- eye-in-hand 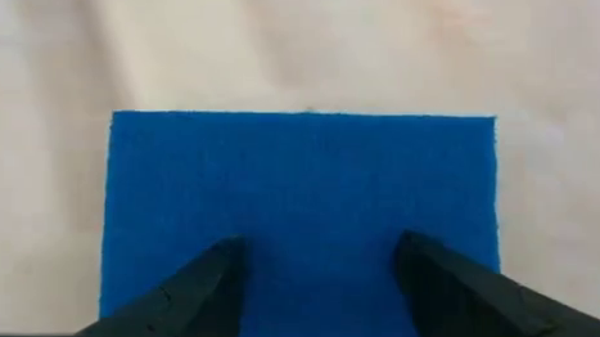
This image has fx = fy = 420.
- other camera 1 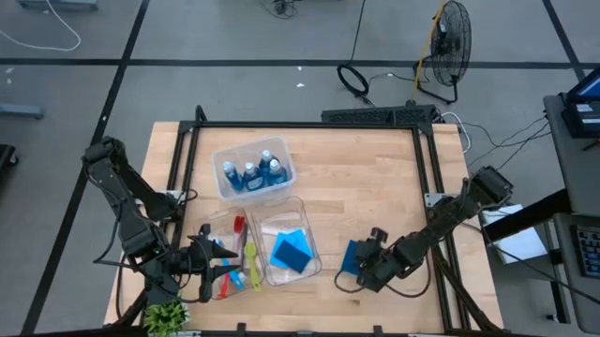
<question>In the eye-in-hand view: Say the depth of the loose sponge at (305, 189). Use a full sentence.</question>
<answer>The camera sees the loose sponge at (305, 189) at a depth of 10.2 cm.</answer>
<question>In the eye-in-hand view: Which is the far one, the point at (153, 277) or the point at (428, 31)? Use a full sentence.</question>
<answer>Out of the point at (153, 277) and the point at (428, 31), the one further from the camera is the point at (428, 31).</answer>
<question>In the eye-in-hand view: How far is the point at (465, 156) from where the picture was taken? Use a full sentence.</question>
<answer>In camera coordinates, the point at (465, 156) has a depth of 10.5 cm.</answer>
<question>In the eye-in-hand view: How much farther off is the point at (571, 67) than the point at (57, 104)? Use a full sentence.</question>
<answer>Depth-wise, the point at (571, 67) exceeds the point at (57, 104) by 2.0 cm.</answer>
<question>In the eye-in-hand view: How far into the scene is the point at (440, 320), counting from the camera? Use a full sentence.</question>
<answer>Seen from the camera, the point at (440, 320) lies at a depth of 8.4 cm.</answer>
